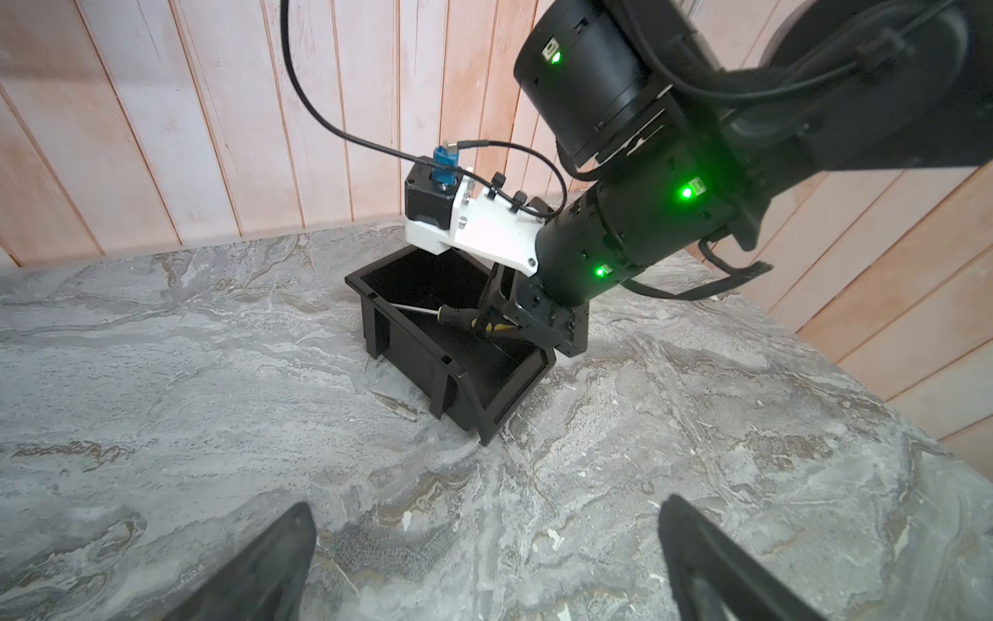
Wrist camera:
### I need to line up with the bin located at x=415, y=355. How far sideways? Measure in metres. No need to be exact. Just the number. Use signs: + is left.
0.07

### How far does the arm still need to advance before the fingertips are even with the bin located at x=415, y=355? Measure in metres. No need to be exact. Just the number.
0.20

